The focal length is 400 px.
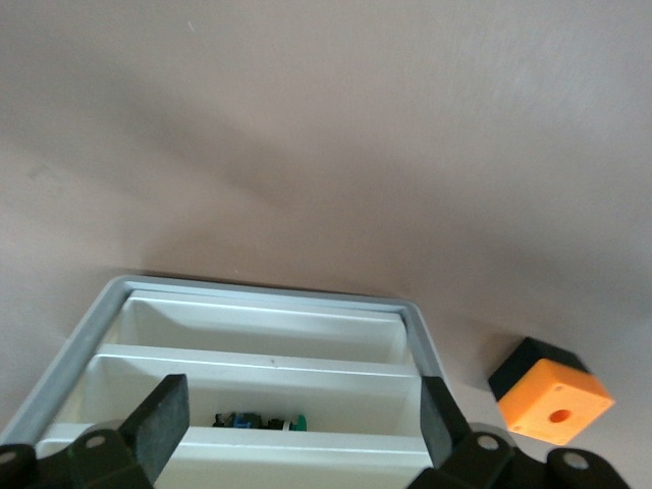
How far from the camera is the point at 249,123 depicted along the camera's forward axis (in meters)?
0.300

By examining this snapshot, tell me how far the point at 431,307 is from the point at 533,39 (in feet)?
0.796

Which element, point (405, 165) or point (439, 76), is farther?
point (405, 165)

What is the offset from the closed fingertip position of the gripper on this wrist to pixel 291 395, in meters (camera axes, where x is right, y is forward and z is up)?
(-0.021, 0.163, -0.060)

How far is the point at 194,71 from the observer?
281 mm

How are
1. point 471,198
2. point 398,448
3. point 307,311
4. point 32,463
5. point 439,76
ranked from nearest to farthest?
point 32,463
point 398,448
point 439,76
point 471,198
point 307,311

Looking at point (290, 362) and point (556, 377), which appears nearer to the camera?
point (290, 362)

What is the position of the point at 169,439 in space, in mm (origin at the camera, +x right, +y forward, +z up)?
(-54, 134, -65)

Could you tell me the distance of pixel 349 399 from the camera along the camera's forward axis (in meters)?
0.329

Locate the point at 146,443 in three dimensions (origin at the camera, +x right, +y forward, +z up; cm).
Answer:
(-5.5, 11.7, -5.8)

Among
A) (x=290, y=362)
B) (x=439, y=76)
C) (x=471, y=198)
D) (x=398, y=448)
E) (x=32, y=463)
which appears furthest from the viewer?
(x=471, y=198)

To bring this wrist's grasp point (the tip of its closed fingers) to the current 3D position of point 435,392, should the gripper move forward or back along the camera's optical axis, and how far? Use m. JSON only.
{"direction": "back", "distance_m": 0.029}

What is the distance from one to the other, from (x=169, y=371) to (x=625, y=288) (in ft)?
1.405

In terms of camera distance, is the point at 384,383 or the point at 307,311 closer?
the point at 384,383

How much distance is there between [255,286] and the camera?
14.90 inches

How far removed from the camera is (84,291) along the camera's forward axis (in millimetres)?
377

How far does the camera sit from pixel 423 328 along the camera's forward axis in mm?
356

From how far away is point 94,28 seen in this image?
26.6cm

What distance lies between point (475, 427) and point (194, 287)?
0.293m

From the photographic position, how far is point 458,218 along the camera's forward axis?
1.133 ft

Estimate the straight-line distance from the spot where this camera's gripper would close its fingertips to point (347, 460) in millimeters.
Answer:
124

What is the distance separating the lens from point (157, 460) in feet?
0.402

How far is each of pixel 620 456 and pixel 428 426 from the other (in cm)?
58.2

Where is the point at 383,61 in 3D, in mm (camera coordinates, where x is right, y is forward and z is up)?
(39, 280, 133)

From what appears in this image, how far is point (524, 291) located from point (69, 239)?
42.8 centimetres

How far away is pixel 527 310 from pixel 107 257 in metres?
0.411

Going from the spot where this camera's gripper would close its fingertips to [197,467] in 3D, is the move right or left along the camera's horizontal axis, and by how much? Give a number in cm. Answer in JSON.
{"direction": "left", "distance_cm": 7.5}
